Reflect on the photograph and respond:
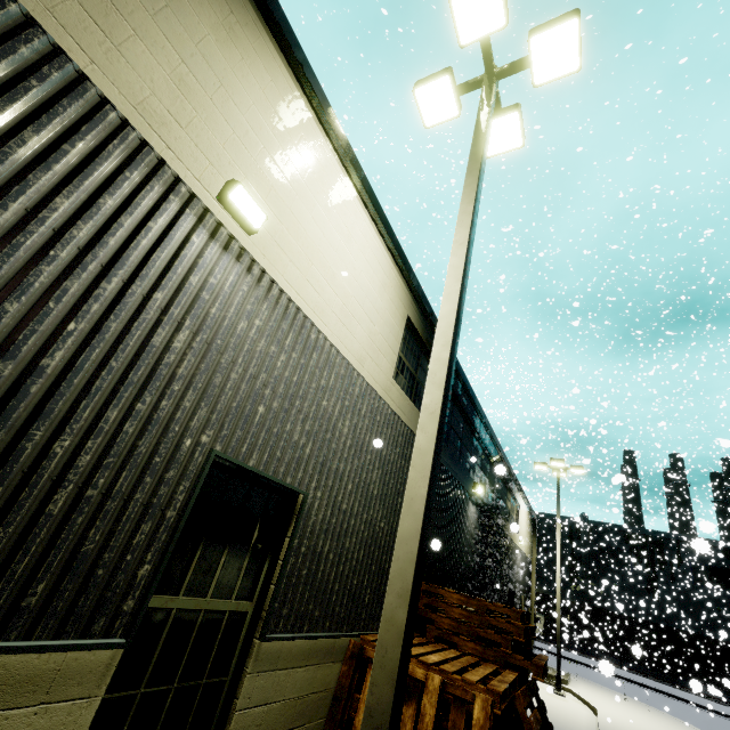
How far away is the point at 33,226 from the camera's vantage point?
92.8 inches

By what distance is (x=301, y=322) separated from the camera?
4598mm

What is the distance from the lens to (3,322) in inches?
87.5

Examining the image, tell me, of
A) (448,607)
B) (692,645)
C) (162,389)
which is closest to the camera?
(162,389)

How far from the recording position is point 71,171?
8.34ft

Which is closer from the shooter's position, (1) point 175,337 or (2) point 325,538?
(1) point 175,337

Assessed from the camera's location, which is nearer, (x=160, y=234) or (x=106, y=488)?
(x=106, y=488)

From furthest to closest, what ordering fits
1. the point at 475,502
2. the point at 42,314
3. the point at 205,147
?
1. the point at 475,502
2. the point at 205,147
3. the point at 42,314

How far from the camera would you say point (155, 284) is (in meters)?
3.03

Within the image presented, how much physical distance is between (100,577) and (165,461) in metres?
0.87

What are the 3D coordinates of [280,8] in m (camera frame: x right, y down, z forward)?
(-0.98, -4.10, 4.20)

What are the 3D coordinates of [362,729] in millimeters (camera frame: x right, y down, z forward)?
(-17, 2141, 2145)

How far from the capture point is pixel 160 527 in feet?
9.84

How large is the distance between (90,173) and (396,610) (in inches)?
146

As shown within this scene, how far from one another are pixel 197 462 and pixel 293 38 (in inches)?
196

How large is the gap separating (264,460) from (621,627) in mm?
62520

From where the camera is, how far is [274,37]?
4309mm

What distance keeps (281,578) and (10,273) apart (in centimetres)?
370

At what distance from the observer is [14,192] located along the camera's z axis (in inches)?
89.8

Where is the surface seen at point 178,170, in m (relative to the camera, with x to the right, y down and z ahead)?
(-1.65, -1.72, 3.23)

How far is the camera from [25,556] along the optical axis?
228 centimetres

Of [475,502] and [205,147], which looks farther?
[475,502]

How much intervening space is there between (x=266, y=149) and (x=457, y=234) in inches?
93.6
